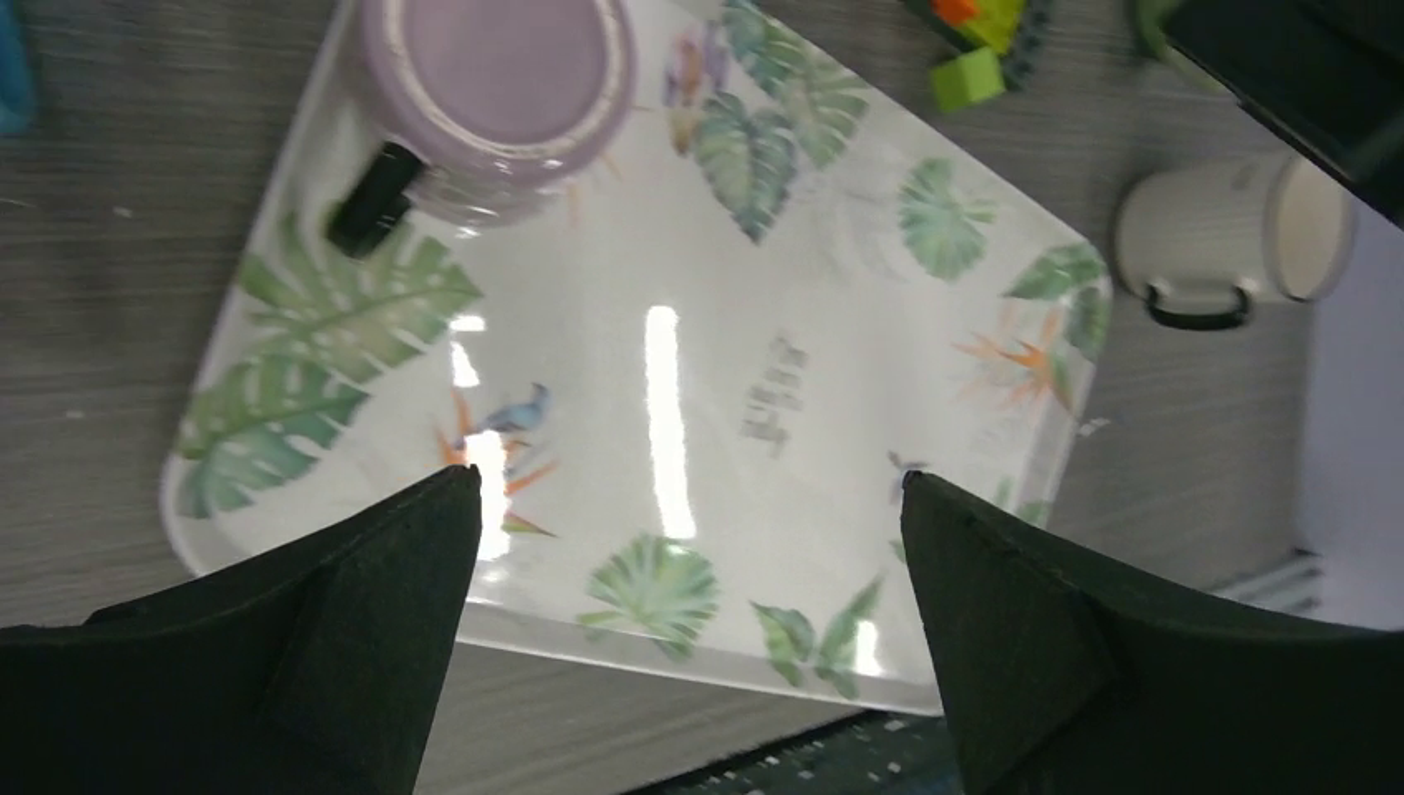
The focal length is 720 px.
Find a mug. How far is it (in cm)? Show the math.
Location: (1235, 231)
Edges: (1223, 163), (1250, 318)
Span in the image = sqrt((1250 - 1223)^2 + (318 - 163)^2) = 157 px
True span: about 9.7 cm
Distance = focal length * true span / span in the image = 720 * 9.7 / 157 = 44.5 cm
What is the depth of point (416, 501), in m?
0.123
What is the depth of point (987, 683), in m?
0.106
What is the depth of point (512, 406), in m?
0.309
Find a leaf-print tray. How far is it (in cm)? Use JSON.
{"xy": [787, 318], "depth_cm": 36.4}
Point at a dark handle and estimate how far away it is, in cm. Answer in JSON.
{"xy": [373, 211], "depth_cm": 22.6}
